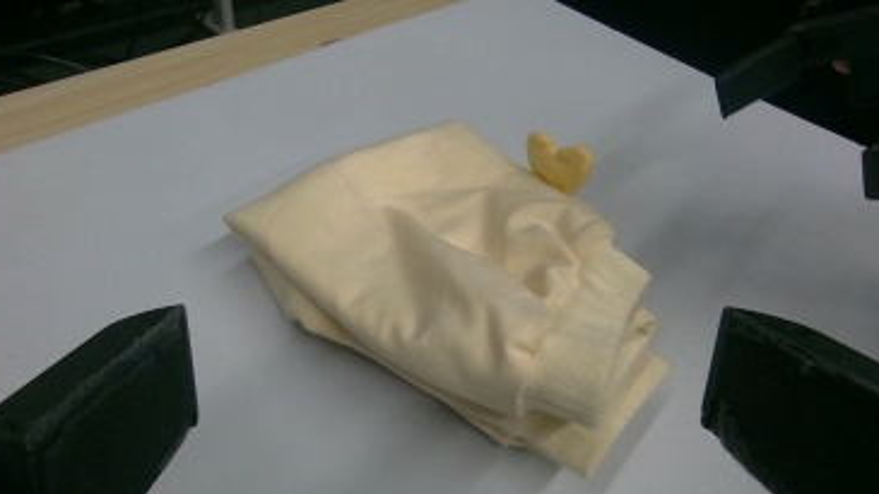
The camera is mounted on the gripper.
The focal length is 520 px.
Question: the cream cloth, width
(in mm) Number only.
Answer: 201

